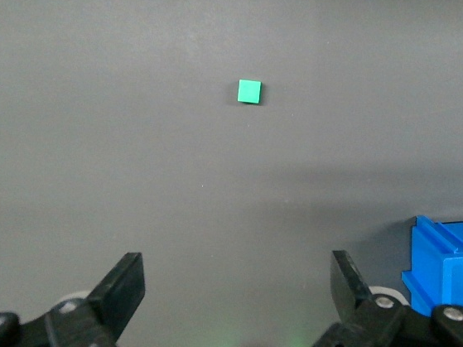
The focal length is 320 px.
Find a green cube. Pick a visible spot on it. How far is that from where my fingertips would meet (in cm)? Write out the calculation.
Where the fingertips would meet: pixel (238, 273), depth ≈ 16.4 cm
Green cube: pixel (249, 90), depth ≈ 53.3 cm
Forward = object depth - fingertip depth = 53.3 - 16.4 = 36.9 cm
Right of the fingertips ≈ -0.4 cm
Down from the fingertips ≈ -16.3 cm
Straight-line distance = √(forward² + right² + down²) = √(36.9² + (-0.4)² + (-16.3)²) = 40.3 cm
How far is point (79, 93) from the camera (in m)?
0.573
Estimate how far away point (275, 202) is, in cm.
60.6
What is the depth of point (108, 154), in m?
0.595
